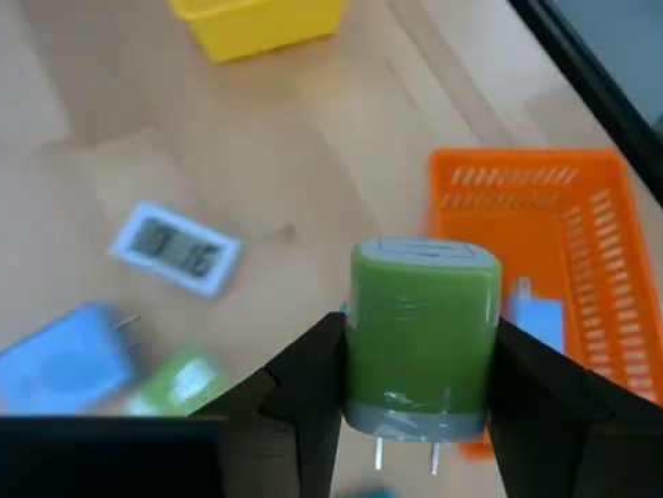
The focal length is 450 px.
(1) Checking: how far is point (576, 80) from my camera right now? Round it.
Solution: 33cm
(2) am i right that the green plug seen at (423, 339) is further from camera than point (109, 101)
True or false?
Solution: False
(3) What's the camera depth reading for point (387, 332)? Round it.
Solution: 8cm
(4) Estimate the distance from the camera to point (401, 388). Round it.
Solution: 8cm
(5) I'd like to know the distance between point (109, 101) and the green plug seen at (423, 339). Round it.
Solution: 30cm
